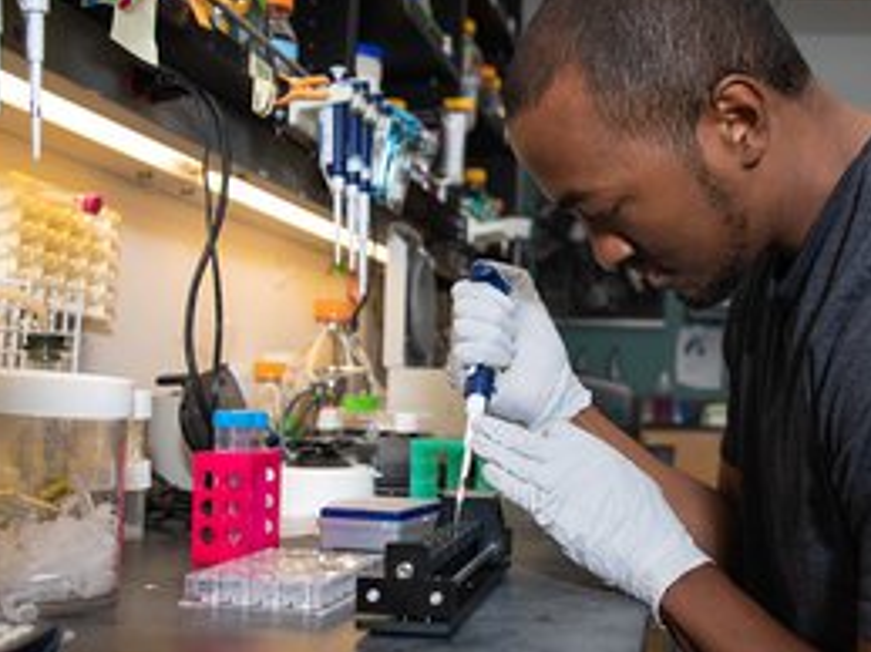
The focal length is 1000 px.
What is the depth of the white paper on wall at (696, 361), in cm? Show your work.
Edge pixels: (699, 324), (699, 390)
Actual size: about 32.3 cm
Apparent size = 390 - 324 = 66 px
Distance = focal length * actual size / apparent size = 1000 * 32.3 / 66 = 489.4 cm
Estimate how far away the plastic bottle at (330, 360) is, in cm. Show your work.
Edge pixels: (346, 299), (303, 439)
Actual size: about 25.7 cm
Apparent size = sqrt((346 - 303)^2 + (439 - 299)^2) = 146 px
Distance = focal length * actual size / apparent size = 1000 * 25.7 / 146 = 176.0 cm
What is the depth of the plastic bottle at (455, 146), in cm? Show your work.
Edge pixels: (460, 96), (451, 186)
Actual size: about 21.0 cm
Apparent size = sqrt((460 - 451)^2 + (186 - 96)^2) = 90 px
Distance = focal length * actual size / apparent size = 1000 * 21.0 / 90 = 233.3 cm
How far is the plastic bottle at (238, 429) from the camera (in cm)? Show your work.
Edge pixels: (213, 429), (270, 429)
Actual size: about 6.5 cm
Apparent size = 270 - 213 = 57 px
Distance = focal length * actual size / apparent size = 1000 * 6.5 / 57 = 114.0 cm
